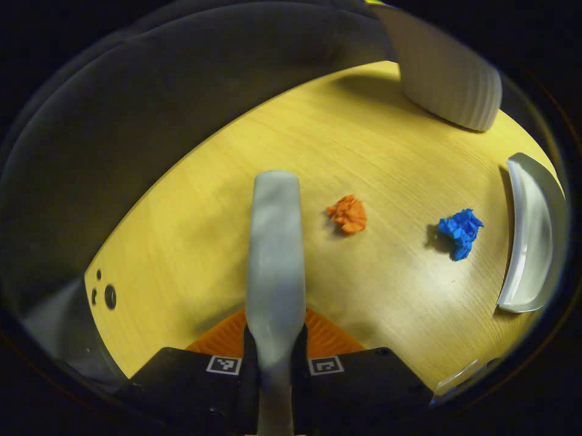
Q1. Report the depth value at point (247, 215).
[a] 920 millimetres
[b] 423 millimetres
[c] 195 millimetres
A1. [c]

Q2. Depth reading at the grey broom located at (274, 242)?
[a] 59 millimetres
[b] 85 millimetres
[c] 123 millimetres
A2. [c]

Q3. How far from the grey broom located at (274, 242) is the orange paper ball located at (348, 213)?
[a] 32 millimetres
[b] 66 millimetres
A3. [b]

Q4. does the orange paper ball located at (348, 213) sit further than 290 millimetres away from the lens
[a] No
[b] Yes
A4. [a]

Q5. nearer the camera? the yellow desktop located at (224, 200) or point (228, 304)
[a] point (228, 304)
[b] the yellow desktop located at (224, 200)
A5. [a]

